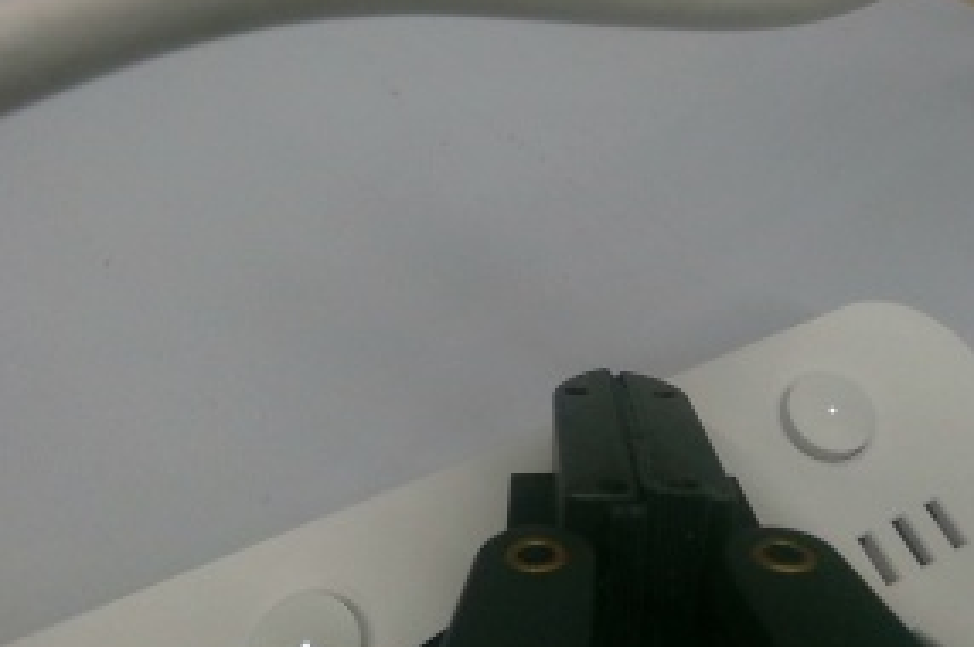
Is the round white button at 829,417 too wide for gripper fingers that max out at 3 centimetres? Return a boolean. False
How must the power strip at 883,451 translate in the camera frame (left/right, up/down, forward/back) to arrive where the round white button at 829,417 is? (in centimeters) left by 0.9 / up by 0.5 / forward by 0.1
